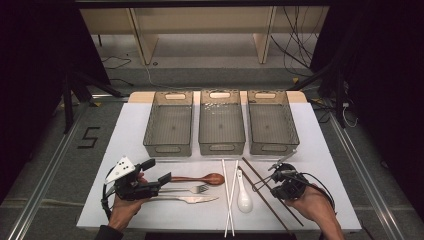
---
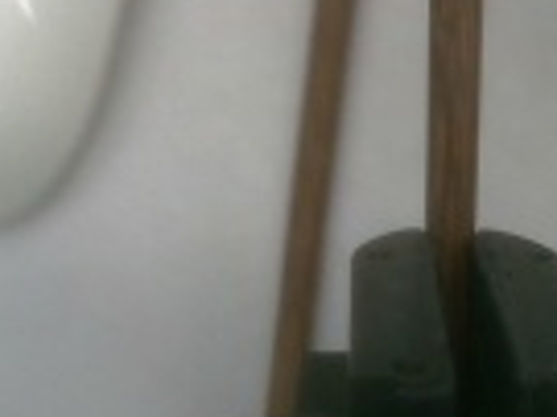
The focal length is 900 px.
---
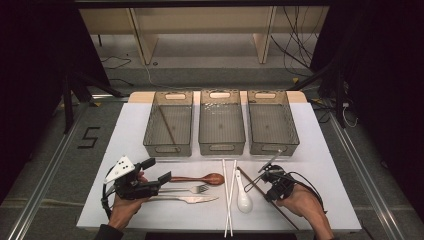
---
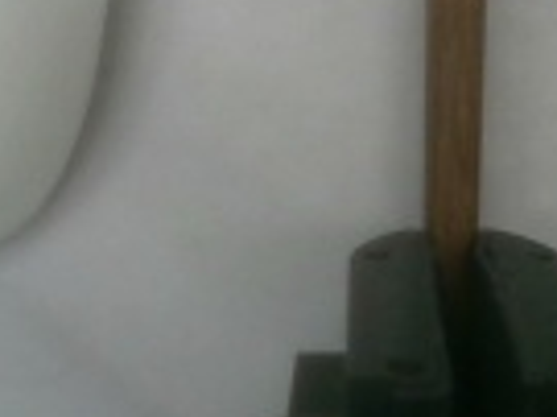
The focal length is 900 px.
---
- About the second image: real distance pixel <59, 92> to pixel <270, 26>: 3.7 cm
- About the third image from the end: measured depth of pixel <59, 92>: 15.5 cm
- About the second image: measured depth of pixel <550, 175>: 14.3 cm
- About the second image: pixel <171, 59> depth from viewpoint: 15.3 cm
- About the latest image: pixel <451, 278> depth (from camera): 9.7 cm
